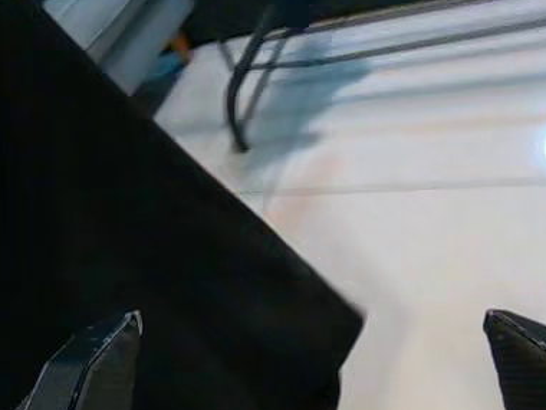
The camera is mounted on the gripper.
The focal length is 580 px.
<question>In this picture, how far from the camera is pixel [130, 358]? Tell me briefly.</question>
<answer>About 10 cm.</answer>
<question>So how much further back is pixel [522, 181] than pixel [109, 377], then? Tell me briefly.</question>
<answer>83 cm farther.</answer>
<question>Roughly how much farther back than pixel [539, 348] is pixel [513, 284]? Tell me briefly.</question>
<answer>The gap is 72 cm.</answer>
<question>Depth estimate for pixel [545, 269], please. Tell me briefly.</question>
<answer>The depth is 81 cm.</answer>
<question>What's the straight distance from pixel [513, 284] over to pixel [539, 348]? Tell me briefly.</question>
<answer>Just about 78 cm.</answer>
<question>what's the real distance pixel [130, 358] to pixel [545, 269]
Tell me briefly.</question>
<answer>roughly 82 cm</answer>
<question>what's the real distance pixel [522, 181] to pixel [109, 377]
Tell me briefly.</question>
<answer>The distance is about 93 cm.</answer>
